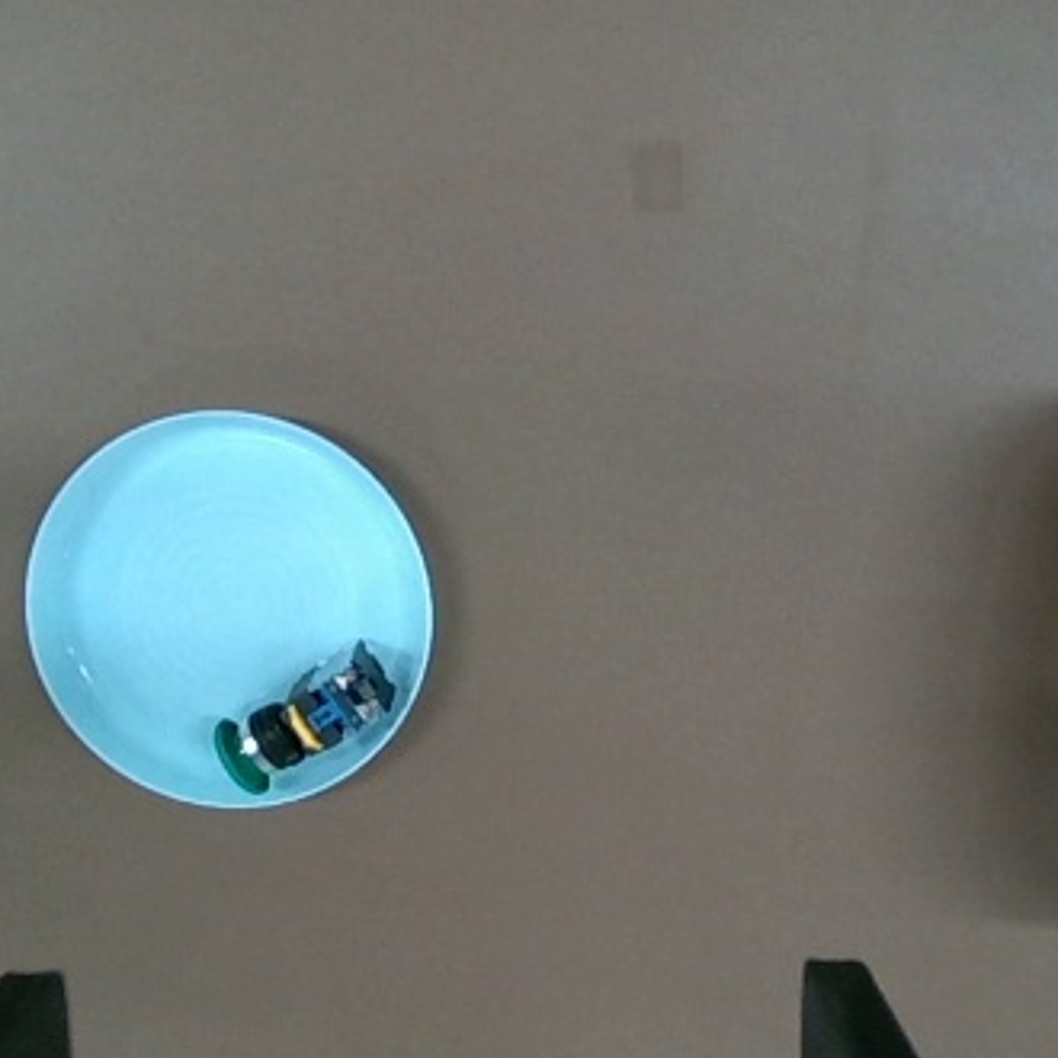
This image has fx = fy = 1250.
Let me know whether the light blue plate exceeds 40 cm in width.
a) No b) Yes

a)

